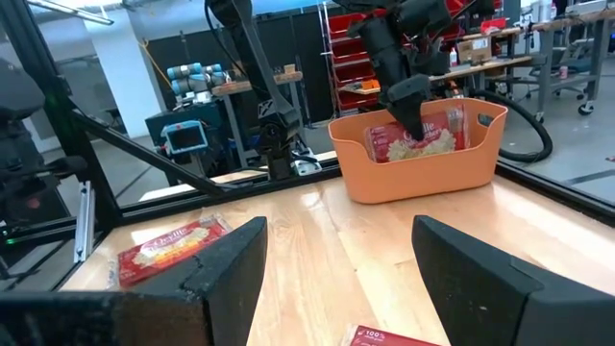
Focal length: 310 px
Could you work out how far sideways the hand must move to line up with the basket at <455, 171>? Reply in plain English. The left/right displacement of the basket at <455, 171> relative to the tool tip is 8.3 inches to the right.
The red packet at <152, 256> sits on which side of the fingers, left or right? Reply in plain English. Relative to the end effector, the red packet at <152, 256> falls on the left.
How far does the arm still need to advance before the fingertips are even with the basket at <455, 171>? Reply in plain English. For the fingertips to be even with the basket at <455, 171>, the arm must advance 13.6 inches.
So how far away from us is the red packet at <152, 256> in this picture? Reply in plain English. In camera coordinates, the red packet at <152, 256> has a depth of 17.7 inches.
What is the up/down distance the TCP must travel in the tool frame to align with the red packet at <152, 256>? Reply in plain English. On the wrist cam picture, the red packet at <152, 256> is away from where the fingers aim, vertically, by 8.4 inches down.
